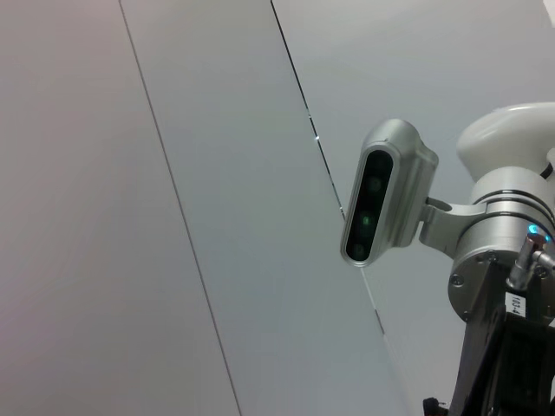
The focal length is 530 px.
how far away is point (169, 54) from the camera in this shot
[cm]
Around 66.9cm.

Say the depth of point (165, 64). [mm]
Around 660mm.

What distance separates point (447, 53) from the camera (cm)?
Around 76.3cm.

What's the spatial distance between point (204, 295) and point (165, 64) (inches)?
Around 11.4in.

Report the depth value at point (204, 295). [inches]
Around 23.6in.

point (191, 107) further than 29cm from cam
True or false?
True.

